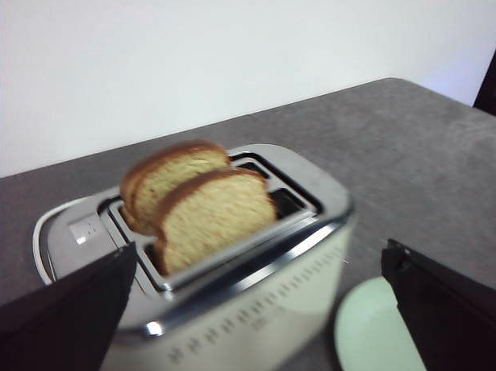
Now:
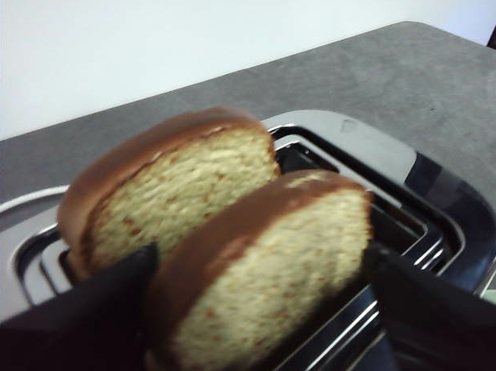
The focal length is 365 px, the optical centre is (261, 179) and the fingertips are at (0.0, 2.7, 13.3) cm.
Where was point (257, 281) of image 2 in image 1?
[202, 210]
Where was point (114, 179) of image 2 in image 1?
[146, 168]
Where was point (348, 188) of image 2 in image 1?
[250, 175]
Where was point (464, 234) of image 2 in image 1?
[328, 209]
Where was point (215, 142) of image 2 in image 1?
[196, 155]
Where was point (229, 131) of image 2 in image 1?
[203, 150]
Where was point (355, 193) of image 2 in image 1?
[256, 178]
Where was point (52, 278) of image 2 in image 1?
[115, 216]
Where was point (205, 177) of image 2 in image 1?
[190, 172]
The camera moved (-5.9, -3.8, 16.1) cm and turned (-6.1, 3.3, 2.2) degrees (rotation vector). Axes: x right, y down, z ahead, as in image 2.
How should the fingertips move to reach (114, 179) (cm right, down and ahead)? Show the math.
Match in image 1: (146, 168)
Lens distortion: small
Without the rotation = (146, 168) rotated by (6.1, -3.3, -2.2) degrees = (120, 133)
Parallax in y = 133 - 179 = -46 px
Pixels from centre = 133 - 179 = -46 px
Depth = (focal length · move down - pixels from centre · move ahead) / parallax = (365 · (-3.8) - (-46) · 16.1) / (-46) = (-1387 - (-740.6)) / (-46) = -646.4 / (-46) = 14.1 cm
Right of the camera = (x - centre x) · depth / focal length = (114 - 261) · 14.1 / 365 = -5.7 cm
Down from the camera = (y - centre y) · depth / focal length = (179 - 179) · 14.1 / 365 = 0.0 cm
From the fingertips = (right, down, depth) - fingertips = (-5.7, 0.0, 14.1) - (0.0, 2.7, 13.3) = (-5.7, -2.7, 0.8) cm
If I closed now, would that point be between the fingertips? no
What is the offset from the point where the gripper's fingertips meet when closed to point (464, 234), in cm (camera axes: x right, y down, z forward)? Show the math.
Match in image 1: (328, 209)
Lens distortion: small
Without the rotation = (328, 209) rotated by (6.1, -3.3, -2.2) degrees = (307, 168)
Parallax in x = 307 - 464 = -157 px
Pixels from centre = 307 - 261 = 46 px
Depth = (focal length · move right - pixels from centre · move ahead) / parallax = (365 · (-5.9) - 46 · 16.1) / (-157) = (-2153.5 - 740.6) / (-157) = -2894.1 / (-157) = 18.4 cm
Right of the camera = (x - centre x) · depth / focal length = (464 - 261) · 18.4 / 365 = 10.2 cm
Down from the camera = (y - centre y) · depth / focal length = (234 - 179) · 18.4 / 365 = 2.8 cm
From the fingertips = (right, down, depth) - fingertips = (10.2, 2.8, 18.4) - (0.0, 2.7, 13.3) = (10.2, 0.1, 5.1) cm
If I closed now, would that point be between the fingertips? no
